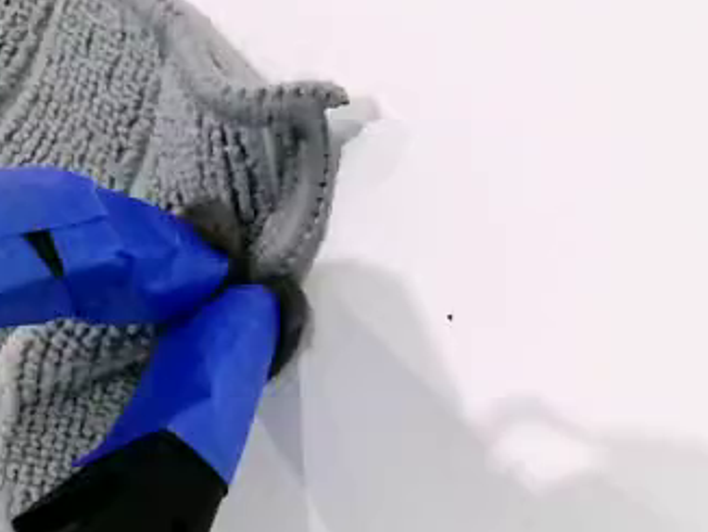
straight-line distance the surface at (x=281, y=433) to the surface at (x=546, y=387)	40 mm.
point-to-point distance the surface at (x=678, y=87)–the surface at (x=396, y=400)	57 mm.
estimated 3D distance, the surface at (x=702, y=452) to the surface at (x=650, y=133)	41 mm.
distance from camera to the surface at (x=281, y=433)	148 mm.
